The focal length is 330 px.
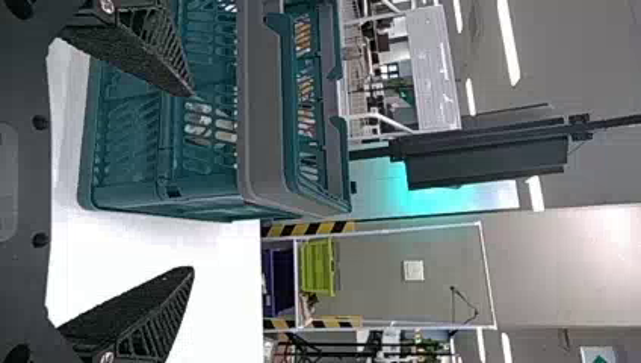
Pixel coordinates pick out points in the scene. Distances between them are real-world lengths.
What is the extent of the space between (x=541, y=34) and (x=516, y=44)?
57.2 cm

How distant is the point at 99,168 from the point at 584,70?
11.545 feet

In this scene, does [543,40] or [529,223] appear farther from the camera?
[543,40]

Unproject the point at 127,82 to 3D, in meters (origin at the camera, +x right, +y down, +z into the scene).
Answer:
(-0.221, -0.109, 0.364)

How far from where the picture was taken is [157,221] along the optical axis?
0.455m

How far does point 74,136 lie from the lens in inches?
13.78

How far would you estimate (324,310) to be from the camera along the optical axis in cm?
224.8

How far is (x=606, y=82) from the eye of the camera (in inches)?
97.97

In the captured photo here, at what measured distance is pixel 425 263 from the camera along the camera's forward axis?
213.8cm

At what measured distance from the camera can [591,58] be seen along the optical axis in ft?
8.663

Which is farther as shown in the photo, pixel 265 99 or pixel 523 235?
pixel 523 235

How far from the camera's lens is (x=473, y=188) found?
2.172m

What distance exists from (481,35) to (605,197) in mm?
3279

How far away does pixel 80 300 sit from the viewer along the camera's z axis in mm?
336

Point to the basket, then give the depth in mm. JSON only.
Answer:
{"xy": [260, 114], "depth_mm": 313}

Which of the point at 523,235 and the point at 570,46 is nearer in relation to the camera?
the point at 523,235

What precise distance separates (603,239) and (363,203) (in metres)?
1.446

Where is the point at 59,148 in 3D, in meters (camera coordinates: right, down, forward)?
(-0.272, -0.032, 0.332)
